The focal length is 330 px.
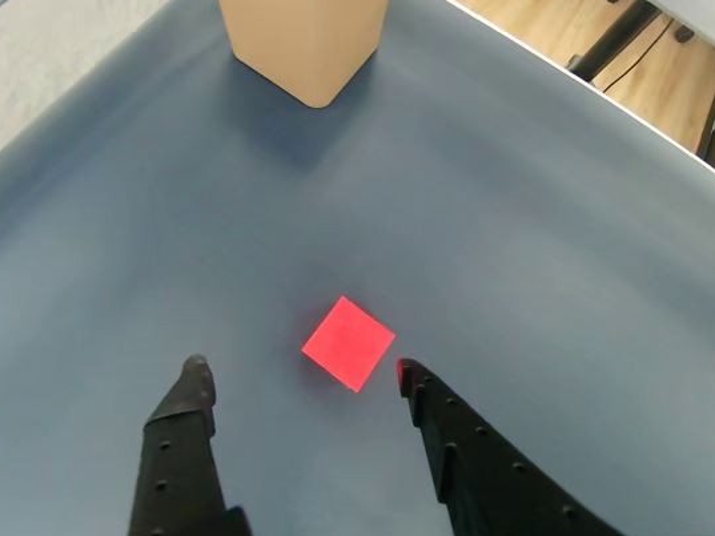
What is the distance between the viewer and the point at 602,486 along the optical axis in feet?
0.687

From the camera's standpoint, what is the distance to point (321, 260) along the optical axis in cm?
21.3

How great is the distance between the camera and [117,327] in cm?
18.6

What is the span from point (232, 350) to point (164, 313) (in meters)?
0.047

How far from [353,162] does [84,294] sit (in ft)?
0.619

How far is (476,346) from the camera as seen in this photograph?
216 millimetres

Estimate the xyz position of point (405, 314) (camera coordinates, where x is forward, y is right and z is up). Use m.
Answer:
(0.214, 0.031, -0.031)

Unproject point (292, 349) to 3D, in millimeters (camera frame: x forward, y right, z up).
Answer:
(199, -40, -50)

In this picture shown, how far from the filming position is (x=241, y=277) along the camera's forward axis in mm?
203

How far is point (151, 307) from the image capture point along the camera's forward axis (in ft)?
0.627

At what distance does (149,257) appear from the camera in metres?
0.197

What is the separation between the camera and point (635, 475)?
0.703 ft

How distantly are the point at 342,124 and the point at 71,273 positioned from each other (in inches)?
7.87

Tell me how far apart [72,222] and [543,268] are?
31.1 centimetres
